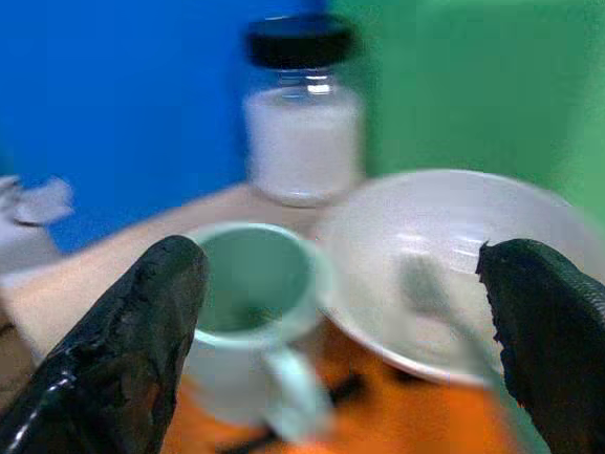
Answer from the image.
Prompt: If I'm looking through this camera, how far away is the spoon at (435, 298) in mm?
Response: 285mm

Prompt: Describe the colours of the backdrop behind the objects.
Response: The backdrop is blue on the left and green on the right.

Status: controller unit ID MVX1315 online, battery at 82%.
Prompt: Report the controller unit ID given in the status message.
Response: The controller unit ID is MVX1315.

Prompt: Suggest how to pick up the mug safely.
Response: Grasp it gently by the handle, keeping it upright

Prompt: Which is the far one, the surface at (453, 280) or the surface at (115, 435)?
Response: the surface at (453, 280)

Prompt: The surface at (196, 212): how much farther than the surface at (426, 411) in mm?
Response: 201mm

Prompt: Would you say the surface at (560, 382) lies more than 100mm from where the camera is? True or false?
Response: false

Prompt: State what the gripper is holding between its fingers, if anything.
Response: Nothing, it appears empty

